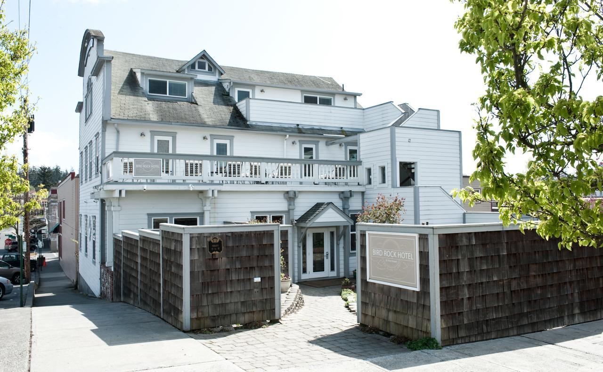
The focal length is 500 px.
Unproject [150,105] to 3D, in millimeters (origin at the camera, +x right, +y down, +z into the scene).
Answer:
(-6116, -3292, 20250)

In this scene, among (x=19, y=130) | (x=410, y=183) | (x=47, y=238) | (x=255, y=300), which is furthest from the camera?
(x=47, y=238)

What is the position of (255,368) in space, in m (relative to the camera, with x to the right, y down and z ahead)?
(-0.67, 2.67, 7.30)

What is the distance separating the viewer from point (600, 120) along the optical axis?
16.9 feet

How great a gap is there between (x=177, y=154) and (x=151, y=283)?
20.1 feet

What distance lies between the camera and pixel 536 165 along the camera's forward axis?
5.77m

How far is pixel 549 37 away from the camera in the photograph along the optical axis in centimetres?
564

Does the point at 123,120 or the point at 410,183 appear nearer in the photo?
the point at 123,120

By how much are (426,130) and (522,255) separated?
1125cm

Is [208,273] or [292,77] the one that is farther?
[292,77]

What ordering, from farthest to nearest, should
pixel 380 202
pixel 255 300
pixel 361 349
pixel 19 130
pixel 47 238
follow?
1. pixel 47 238
2. pixel 380 202
3. pixel 19 130
4. pixel 255 300
5. pixel 361 349

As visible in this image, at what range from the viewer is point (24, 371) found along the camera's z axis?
6.93 metres

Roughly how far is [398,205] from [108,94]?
11539 millimetres

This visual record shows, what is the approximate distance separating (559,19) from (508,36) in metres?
1.03

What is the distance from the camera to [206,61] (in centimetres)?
2467

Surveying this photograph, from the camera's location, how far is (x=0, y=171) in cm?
1416

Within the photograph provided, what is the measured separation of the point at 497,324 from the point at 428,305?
1.65 metres

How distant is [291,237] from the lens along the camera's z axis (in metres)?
19.2

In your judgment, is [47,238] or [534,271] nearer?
[534,271]

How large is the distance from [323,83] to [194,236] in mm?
20188

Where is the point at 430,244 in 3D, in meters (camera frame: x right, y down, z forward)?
(2.26, 1.03, 8.72)

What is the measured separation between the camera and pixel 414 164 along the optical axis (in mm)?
21281

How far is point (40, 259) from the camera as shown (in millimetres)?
39406
